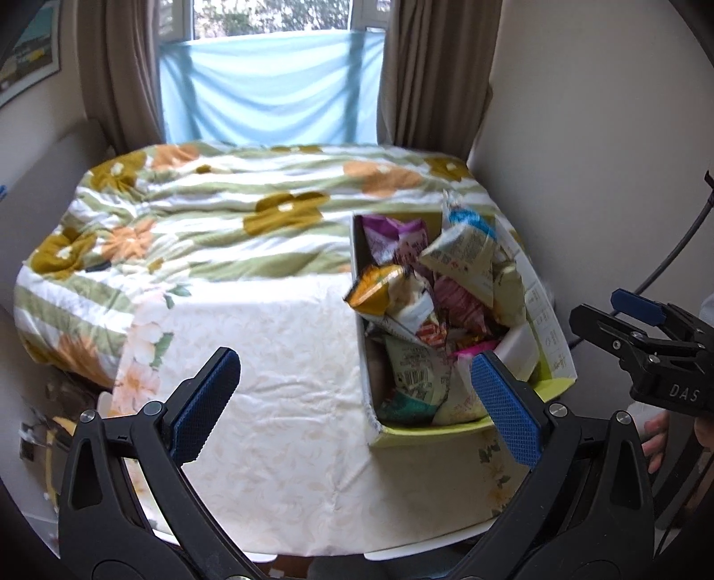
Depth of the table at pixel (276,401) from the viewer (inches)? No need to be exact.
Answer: The depth is 13 inches.
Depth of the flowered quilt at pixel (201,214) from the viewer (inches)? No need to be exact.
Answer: The depth is 32 inches.
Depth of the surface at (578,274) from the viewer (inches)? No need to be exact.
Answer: The depth is 25 inches.
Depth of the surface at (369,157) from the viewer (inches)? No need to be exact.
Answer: The depth is 44 inches.
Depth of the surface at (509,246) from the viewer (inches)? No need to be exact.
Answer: The depth is 15 inches.
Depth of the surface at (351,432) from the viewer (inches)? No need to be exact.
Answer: The depth is 12 inches.
